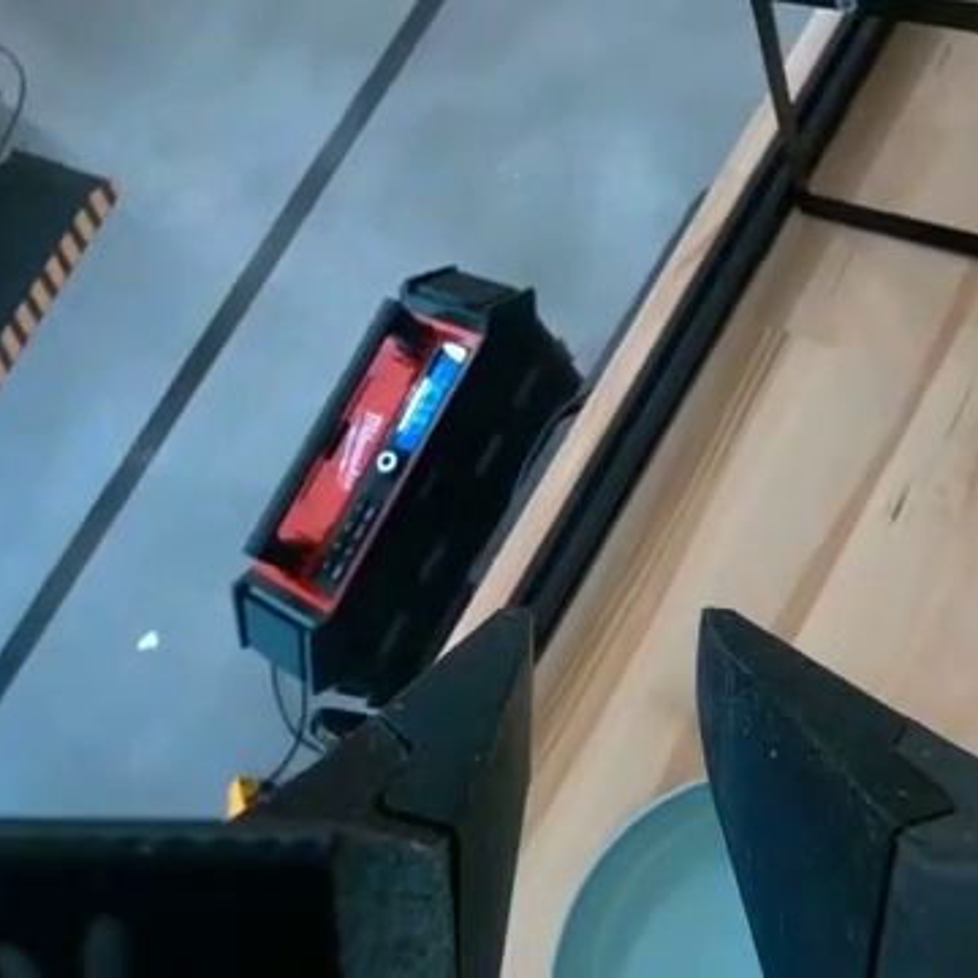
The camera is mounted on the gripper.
Operator: How big is the sideways gap from the hand to the teal plate at [658, 914], and which way?
Robot: Right by 3.4 centimeters
Operator: Looking down the gripper's axis, how far ahead of the tips is the teal plate at [658, 914]?
Robot: 17.4 centimeters
